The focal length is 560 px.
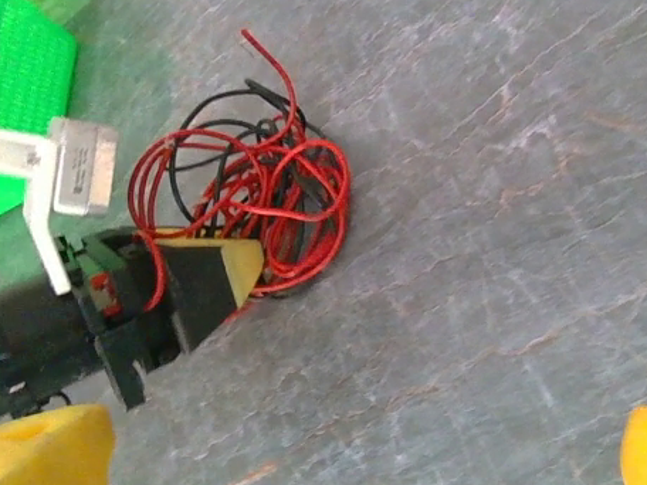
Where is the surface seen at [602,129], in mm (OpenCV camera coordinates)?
(125, -51, 238)

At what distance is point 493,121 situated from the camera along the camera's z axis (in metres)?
0.28

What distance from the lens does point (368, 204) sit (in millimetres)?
314

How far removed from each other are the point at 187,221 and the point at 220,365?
116mm

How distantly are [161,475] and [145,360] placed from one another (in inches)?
5.57

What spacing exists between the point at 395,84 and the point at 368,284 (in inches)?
4.71

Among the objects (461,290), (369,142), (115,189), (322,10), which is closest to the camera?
(461,290)

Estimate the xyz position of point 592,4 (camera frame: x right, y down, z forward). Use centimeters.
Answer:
(13.0, -11.5, 25.4)

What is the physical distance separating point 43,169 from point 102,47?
40.2 cm

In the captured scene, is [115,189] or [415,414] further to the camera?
[115,189]

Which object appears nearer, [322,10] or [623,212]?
[623,212]

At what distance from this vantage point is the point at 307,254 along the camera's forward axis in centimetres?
32.4

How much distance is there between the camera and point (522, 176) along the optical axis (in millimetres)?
258

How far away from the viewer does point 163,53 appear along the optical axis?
50.7 centimetres

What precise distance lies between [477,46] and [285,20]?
0.553 ft

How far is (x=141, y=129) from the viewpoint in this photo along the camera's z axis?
1.635 ft

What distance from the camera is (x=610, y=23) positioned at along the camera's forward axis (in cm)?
24.6

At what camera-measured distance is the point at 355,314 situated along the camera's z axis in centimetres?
30.2

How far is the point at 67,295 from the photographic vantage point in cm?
26.5

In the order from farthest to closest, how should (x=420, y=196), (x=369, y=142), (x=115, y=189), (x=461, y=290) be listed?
(x=115, y=189)
(x=369, y=142)
(x=420, y=196)
(x=461, y=290)

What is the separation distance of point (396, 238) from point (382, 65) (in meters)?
0.11

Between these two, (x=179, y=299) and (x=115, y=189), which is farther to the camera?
(x=115, y=189)

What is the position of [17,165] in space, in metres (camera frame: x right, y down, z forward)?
(-0.131, -0.034, 0.247)
